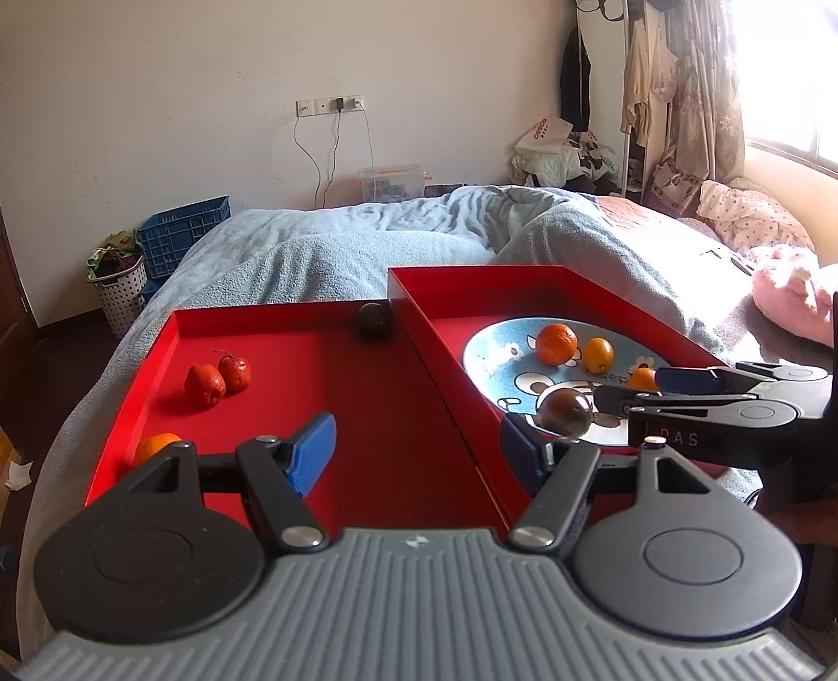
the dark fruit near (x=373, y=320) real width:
4.0 cm
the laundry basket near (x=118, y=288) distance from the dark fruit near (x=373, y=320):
167.3 cm
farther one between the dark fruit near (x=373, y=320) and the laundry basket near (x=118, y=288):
The laundry basket
